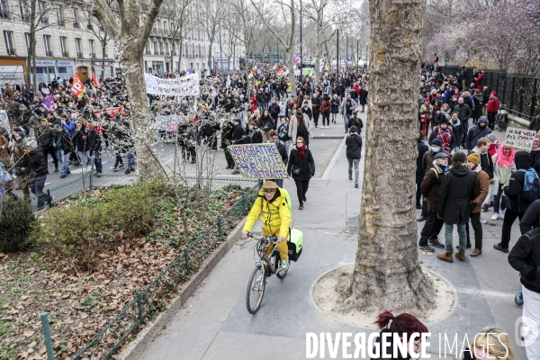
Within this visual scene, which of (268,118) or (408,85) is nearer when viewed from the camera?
(408,85)

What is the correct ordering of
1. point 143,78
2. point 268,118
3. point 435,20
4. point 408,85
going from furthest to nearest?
point 435,20, point 268,118, point 143,78, point 408,85

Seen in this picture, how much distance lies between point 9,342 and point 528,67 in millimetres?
22891

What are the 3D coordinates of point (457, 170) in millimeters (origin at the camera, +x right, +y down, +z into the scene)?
(2939, -148, 6602)

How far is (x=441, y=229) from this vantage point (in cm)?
842

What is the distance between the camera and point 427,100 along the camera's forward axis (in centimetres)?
1781

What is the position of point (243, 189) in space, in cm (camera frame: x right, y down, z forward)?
(-72, 26, 1140)

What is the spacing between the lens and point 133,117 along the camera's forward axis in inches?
460

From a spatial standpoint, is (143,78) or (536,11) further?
(536,11)

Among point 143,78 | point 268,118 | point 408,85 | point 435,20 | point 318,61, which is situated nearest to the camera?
point 408,85

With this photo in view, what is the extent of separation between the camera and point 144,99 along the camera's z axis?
1205 cm

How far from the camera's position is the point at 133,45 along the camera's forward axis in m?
11.5

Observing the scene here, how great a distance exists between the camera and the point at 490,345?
2.94 m

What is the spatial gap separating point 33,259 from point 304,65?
199 ft

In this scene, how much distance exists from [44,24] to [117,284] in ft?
156

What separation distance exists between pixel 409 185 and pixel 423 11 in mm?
2177

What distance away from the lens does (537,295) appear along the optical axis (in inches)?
167

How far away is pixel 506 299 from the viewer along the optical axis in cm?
587

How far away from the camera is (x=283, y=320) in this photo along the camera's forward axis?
566cm

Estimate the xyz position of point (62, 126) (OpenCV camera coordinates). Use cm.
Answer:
(-780, -201, 1586)

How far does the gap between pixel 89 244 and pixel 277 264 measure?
3.31 meters

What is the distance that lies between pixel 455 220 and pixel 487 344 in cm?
407

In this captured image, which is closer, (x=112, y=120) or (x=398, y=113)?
(x=398, y=113)
